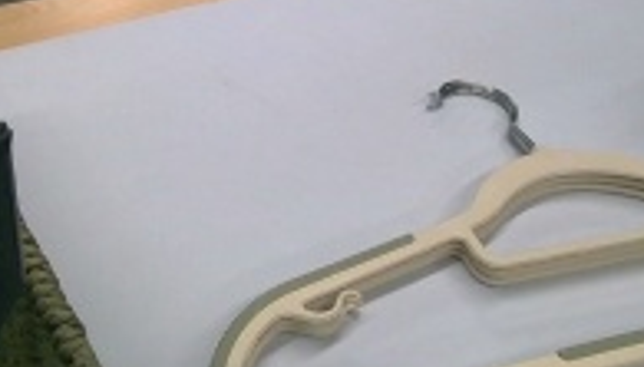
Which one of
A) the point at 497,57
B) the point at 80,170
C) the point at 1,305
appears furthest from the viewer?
the point at 497,57

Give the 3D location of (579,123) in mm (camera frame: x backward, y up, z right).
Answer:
(-453, 38, 158)

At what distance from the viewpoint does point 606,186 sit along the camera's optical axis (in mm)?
403

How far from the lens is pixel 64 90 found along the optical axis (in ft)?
1.337

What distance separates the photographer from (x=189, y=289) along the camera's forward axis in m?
0.313

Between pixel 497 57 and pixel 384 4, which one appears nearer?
pixel 497 57

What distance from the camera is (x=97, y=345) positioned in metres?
0.285

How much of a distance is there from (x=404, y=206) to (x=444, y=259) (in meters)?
0.037

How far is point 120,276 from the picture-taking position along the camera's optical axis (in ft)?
1.024

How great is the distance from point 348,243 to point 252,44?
184 mm

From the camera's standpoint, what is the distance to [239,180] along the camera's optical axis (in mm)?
370

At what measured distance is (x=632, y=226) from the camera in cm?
38.6

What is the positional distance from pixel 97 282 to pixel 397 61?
0.261m

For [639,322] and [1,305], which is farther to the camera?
[639,322]

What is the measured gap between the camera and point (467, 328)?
0.319 metres

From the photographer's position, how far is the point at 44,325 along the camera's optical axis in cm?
15.5

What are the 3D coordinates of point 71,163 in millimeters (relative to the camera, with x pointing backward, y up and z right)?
(-362, 10, -130)

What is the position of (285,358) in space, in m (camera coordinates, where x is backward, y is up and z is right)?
(-0.294, -0.069, -0.015)

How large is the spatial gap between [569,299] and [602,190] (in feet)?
0.289

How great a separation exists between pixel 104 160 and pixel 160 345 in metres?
0.119

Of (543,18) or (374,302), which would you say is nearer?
(374,302)

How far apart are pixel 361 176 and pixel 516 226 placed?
3.23 inches

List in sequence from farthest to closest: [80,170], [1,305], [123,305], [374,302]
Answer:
[80,170]
[374,302]
[123,305]
[1,305]
